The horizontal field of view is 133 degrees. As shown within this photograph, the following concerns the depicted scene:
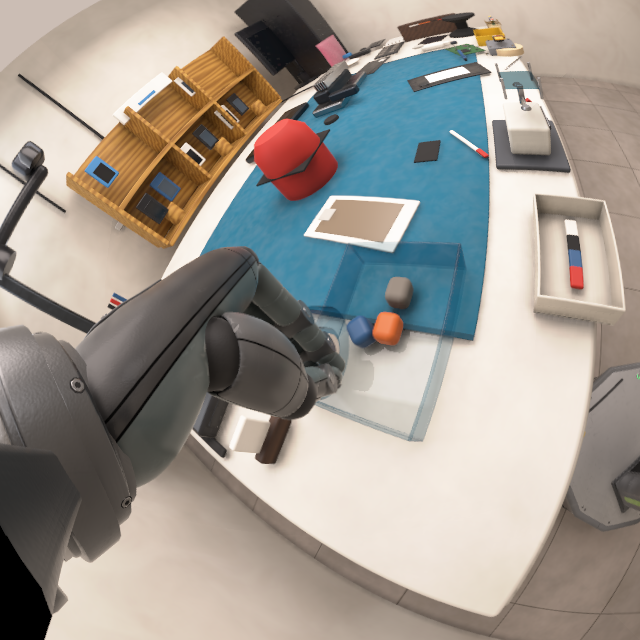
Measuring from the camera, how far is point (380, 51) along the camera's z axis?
1.546 metres

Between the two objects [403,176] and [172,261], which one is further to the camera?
[172,261]

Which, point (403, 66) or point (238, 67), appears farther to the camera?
point (238, 67)

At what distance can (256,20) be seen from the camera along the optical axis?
1.468m

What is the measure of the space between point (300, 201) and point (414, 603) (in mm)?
1816

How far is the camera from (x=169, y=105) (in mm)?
1479

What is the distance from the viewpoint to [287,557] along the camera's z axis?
997mm

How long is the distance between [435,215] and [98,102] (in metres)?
2.437

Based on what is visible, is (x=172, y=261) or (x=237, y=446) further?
(x=172, y=261)

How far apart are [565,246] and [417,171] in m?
0.481

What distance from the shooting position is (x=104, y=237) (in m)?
1.481

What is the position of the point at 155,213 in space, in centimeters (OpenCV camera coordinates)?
(-110.4, -71.5, 152.1)

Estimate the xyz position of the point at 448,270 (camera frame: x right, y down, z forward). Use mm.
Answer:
(275, -106, 538)

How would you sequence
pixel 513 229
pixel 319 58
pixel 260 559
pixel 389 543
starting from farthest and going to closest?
pixel 319 58 → pixel 260 559 → pixel 513 229 → pixel 389 543

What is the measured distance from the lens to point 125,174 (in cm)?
141.0

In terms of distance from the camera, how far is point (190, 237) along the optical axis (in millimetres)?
1580

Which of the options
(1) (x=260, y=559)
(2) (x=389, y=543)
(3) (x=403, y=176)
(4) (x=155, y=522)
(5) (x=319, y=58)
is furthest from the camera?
(5) (x=319, y=58)

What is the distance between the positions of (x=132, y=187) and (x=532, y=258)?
2161 mm

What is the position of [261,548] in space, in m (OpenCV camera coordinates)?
(-0.289, 1.129, 1.007)

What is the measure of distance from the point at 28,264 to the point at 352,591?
8.696 ft

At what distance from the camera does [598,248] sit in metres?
0.345

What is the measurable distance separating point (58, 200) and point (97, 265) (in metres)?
0.585

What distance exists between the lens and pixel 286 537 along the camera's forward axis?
118.5 centimetres
